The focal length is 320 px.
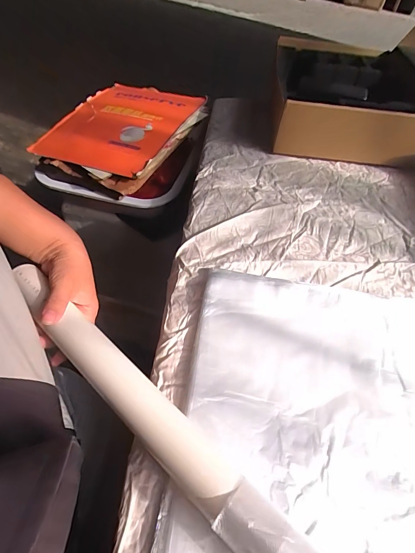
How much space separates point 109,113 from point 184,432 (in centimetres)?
63.6

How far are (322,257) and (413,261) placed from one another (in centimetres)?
12.6

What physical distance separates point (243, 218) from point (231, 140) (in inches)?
7.78

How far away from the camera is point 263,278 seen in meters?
0.39

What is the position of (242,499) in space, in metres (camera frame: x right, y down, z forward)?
(0.025, 0.159, 0.229)

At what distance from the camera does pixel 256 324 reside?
1.172ft

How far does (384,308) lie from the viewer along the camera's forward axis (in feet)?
1.23

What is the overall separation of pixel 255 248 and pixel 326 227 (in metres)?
0.12

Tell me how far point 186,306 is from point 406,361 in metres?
0.24

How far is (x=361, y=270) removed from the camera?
0.41 meters

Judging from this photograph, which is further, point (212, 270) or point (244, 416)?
point (212, 270)

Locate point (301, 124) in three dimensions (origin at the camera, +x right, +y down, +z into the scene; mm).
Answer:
(149, -242, 509)

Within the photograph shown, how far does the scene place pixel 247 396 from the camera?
30.9 cm

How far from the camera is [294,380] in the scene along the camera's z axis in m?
0.32

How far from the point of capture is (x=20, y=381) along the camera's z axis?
21.0cm

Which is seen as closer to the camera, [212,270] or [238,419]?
[238,419]

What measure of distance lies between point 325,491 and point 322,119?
0.49 meters

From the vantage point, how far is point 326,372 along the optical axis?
0.33 meters

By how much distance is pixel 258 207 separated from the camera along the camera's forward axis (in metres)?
0.47

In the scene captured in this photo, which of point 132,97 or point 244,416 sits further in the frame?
point 132,97

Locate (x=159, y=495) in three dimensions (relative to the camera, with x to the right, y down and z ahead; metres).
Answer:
(-0.039, 0.181, 0.265)

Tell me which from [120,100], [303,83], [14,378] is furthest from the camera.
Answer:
[120,100]

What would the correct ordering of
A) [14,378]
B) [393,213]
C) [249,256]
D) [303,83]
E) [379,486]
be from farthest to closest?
[303,83] → [393,213] → [249,256] → [379,486] → [14,378]
